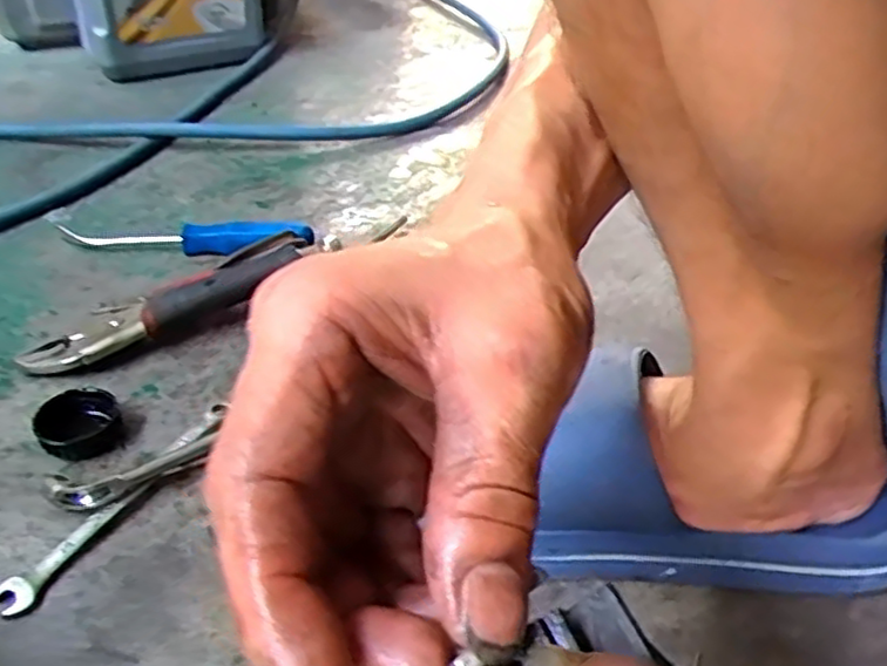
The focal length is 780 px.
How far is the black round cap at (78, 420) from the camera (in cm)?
45.3
